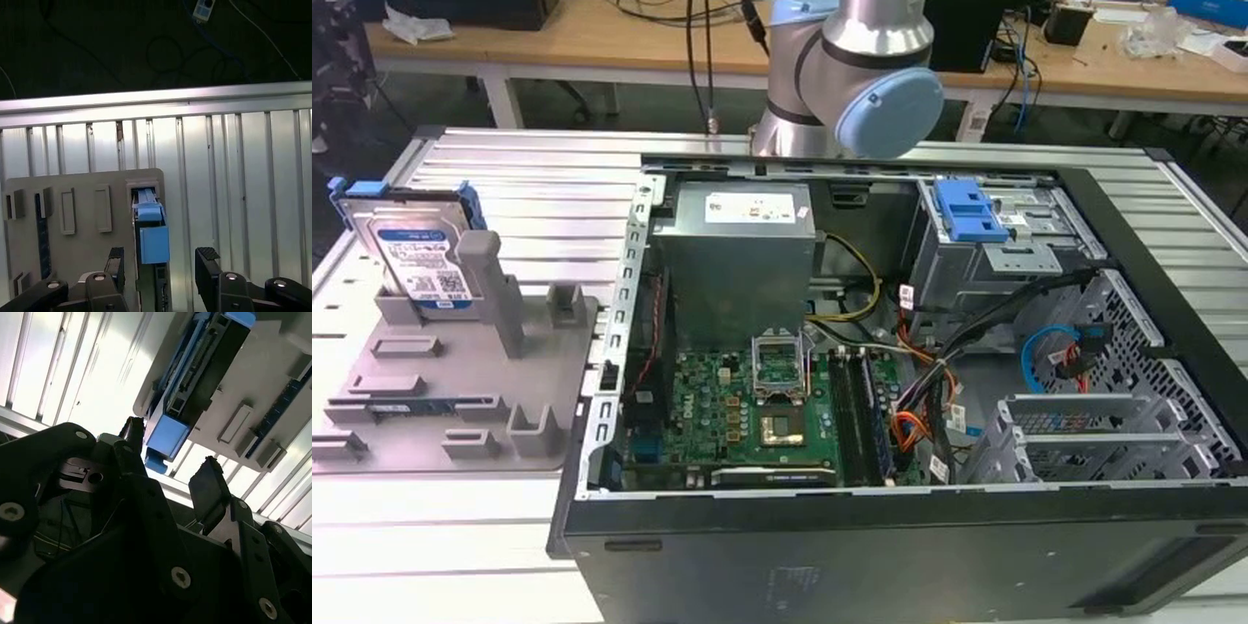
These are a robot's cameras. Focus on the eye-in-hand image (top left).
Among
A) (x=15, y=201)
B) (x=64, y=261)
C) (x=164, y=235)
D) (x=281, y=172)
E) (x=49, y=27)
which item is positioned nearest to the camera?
(x=164, y=235)

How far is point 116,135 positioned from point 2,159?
15.6 cm

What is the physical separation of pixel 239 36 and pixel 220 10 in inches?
5.63

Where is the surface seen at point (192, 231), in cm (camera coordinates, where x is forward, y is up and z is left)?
(34.9, -10.1, -4.9)

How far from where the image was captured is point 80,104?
1.109 feet

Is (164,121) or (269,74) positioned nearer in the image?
(164,121)

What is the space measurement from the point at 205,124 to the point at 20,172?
25.5 centimetres

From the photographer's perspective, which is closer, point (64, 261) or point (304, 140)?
point (64, 261)

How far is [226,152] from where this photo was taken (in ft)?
1.16

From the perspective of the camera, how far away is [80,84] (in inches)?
45.77

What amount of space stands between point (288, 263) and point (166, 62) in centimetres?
101.3

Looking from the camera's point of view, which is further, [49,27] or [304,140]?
[49,27]

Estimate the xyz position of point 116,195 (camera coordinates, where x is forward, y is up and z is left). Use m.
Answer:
(0.332, -0.052, 0.051)

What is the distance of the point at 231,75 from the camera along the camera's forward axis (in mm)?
1202

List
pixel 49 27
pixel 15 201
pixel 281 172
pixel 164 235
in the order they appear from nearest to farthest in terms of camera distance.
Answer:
1. pixel 164 235
2. pixel 15 201
3. pixel 281 172
4. pixel 49 27

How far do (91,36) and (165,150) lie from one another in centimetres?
101.8

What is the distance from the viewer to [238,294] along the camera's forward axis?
0.10 metres

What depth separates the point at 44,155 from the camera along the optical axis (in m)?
0.34

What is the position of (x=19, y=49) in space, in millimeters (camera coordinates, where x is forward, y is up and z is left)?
(1141, 484, 620)

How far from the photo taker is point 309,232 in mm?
358

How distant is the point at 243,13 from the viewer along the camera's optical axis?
1.20 m

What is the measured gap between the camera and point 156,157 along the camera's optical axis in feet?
1.13

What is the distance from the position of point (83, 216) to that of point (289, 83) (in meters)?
0.33
